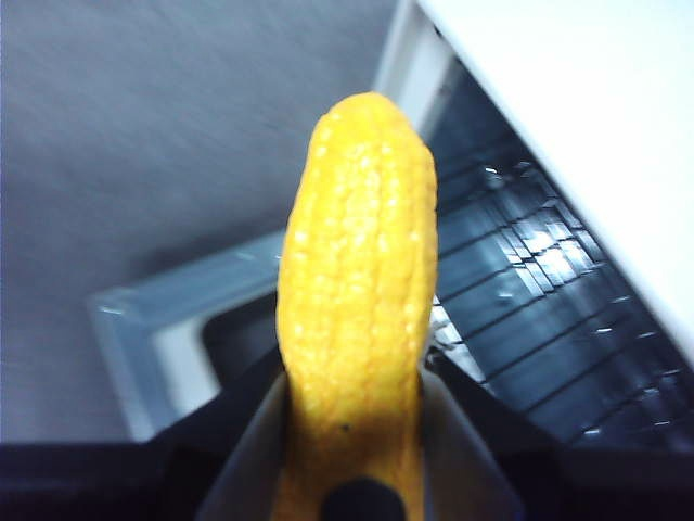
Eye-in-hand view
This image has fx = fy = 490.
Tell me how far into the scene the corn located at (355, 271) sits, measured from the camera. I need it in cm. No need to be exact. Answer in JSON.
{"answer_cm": 10}

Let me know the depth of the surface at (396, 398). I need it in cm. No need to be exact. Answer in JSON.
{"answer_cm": 10}

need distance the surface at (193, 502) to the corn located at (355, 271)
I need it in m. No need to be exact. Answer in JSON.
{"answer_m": 0.05}

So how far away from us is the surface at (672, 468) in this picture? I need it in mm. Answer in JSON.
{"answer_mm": 57}

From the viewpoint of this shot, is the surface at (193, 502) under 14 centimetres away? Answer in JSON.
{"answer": true}

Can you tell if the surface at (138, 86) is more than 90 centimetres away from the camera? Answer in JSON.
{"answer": false}

